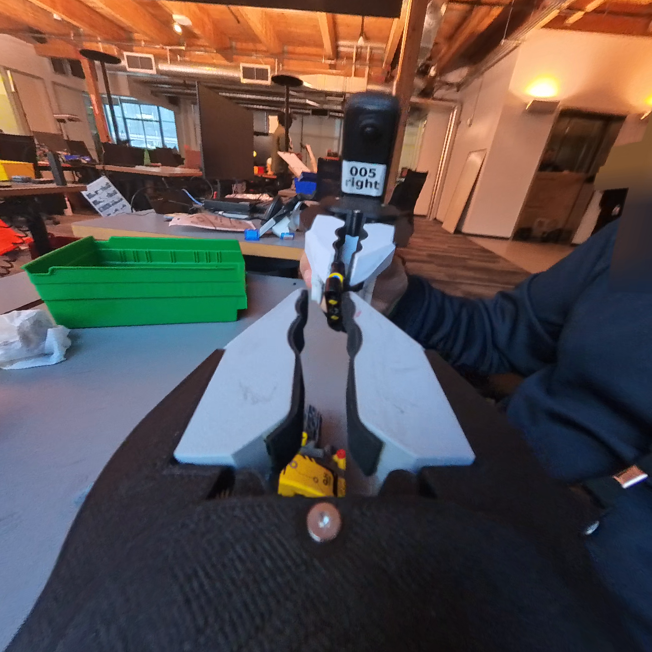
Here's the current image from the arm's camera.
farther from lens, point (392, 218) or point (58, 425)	point (58, 425)
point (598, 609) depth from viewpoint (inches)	1.8
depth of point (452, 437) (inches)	2.7
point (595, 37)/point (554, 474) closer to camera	point (554, 474)
